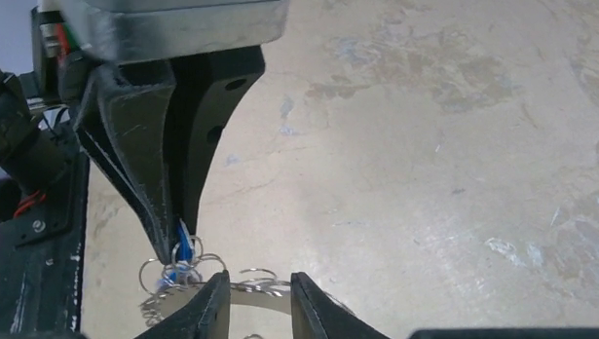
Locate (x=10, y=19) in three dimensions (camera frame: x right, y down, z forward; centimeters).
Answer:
(-45.6, -23.6, 63.8)

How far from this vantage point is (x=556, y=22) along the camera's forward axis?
0.50 m

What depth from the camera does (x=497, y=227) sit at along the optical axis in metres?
0.35

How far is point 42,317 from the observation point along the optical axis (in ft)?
1.26

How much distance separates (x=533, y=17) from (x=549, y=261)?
0.31 m

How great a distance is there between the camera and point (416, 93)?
0.47 meters

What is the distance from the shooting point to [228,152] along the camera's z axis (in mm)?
478

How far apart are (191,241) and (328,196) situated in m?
0.23

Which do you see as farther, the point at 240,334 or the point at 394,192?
the point at 394,192

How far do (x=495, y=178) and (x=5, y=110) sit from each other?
0.47 meters

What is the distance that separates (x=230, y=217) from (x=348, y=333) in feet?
1.13

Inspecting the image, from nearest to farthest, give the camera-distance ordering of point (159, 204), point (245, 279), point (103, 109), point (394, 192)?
point (103, 109) < point (159, 204) < point (245, 279) < point (394, 192)

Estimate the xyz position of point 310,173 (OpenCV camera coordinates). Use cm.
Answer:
(1.0, 0.5, 43.3)

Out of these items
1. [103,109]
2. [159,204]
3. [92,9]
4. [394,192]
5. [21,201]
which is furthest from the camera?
[21,201]

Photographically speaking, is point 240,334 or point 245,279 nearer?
point 240,334

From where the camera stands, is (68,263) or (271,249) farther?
(68,263)

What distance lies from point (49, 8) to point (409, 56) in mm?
455

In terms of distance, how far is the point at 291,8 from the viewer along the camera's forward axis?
2.107ft

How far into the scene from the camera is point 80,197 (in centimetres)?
48.1

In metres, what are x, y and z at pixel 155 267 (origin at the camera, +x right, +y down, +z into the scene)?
(-0.141, 0.096, 0.399)

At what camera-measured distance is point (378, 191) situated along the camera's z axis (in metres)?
0.40

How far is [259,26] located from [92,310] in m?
0.39

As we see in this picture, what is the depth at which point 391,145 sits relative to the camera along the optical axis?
1.425 ft
